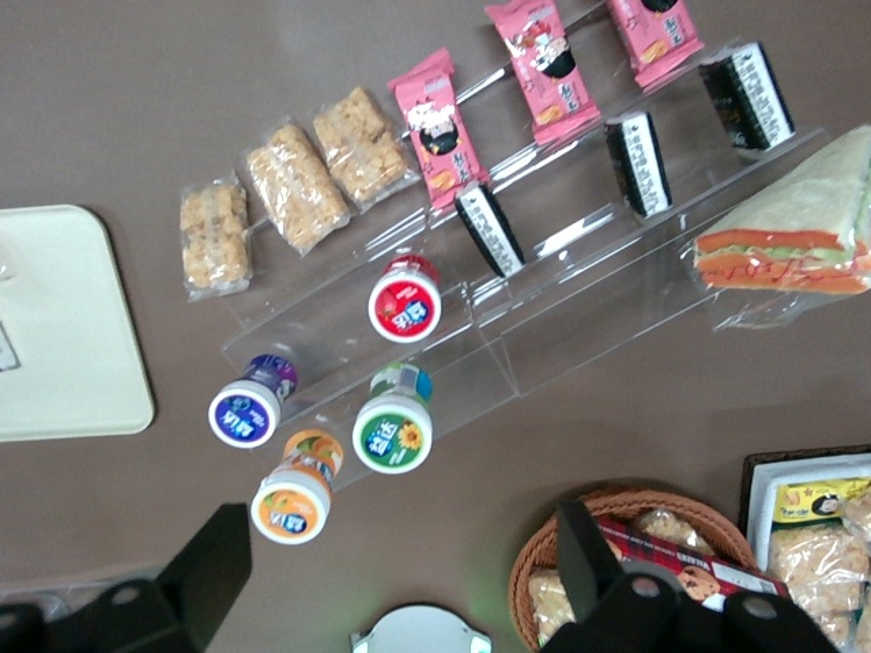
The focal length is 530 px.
1. Does the packet at <531, 27> appear on the right-hand side relative to the gripper? Return a boolean.
True
2. Which way and how far, on each of its three axes, should the hand travel to reach the sandwich, in cm?
Right: 22.4 cm, up: 8.6 cm, forward: 17.0 cm
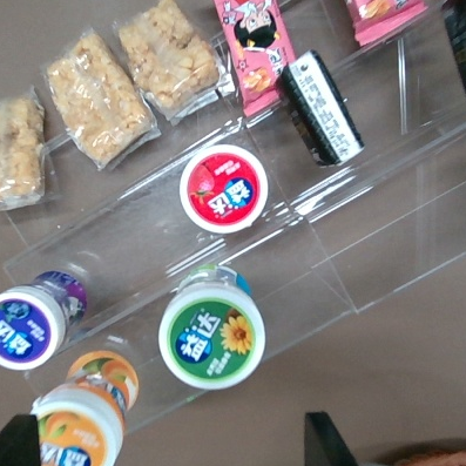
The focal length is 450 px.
3. Does the packet at <261, 47> appear on the right-hand side relative to the gripper? Return a boolean.
True
